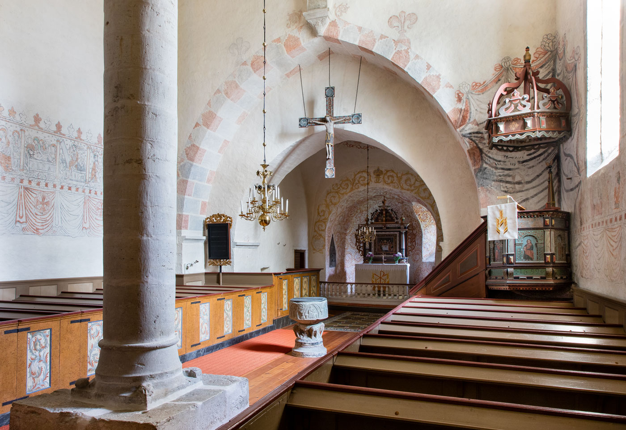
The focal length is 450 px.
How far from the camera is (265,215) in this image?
840 cm

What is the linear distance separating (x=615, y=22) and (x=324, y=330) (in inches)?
286

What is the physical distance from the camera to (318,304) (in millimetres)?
7566

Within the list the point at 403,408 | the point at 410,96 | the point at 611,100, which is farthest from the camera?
the point at 410,96

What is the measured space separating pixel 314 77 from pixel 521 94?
15.6 feet

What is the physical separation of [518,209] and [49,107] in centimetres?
772

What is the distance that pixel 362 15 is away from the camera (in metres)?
8.72

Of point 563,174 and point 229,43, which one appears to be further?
point 229,43

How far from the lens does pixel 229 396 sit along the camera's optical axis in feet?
8.66

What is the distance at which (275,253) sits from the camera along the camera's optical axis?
12.5 metres

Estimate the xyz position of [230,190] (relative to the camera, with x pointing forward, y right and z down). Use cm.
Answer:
(1069, -196, -58)

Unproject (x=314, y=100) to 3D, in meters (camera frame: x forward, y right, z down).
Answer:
(10.14, 0.04, -2.58)

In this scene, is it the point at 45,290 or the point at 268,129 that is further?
the point at 268,129

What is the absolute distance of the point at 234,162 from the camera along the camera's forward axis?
10.7m

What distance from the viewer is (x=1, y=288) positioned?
21.7ft

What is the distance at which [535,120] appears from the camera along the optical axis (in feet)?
21.4

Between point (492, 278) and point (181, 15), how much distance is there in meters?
8.87

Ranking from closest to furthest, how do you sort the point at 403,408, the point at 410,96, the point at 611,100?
the point at 403,408 → the point at 611,100 → the point at 410,96

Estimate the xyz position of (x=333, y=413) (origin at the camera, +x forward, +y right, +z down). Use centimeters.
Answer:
(245, 11, 108)

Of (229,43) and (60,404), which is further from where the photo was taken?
(229,43)

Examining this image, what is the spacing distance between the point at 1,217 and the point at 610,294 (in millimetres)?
8047

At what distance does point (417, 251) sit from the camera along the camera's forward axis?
17.4m

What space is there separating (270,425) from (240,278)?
811cm
